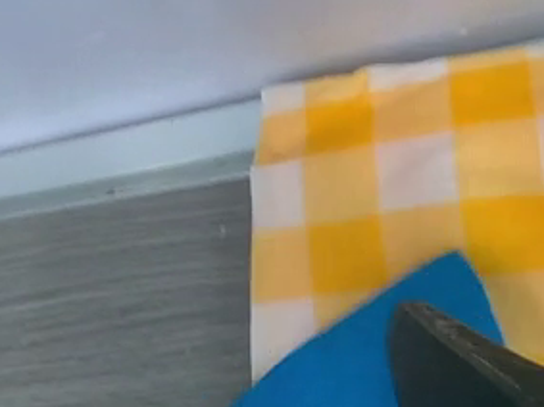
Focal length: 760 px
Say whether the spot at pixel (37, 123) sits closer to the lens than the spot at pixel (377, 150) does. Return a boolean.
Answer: False
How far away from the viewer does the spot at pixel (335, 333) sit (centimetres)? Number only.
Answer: 25.4
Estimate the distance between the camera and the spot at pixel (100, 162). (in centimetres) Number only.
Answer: 30.8
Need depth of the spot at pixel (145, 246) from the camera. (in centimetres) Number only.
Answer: 29.1
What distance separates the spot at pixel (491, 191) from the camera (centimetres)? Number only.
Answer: 24.9
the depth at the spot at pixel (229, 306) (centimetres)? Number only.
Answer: 27.5
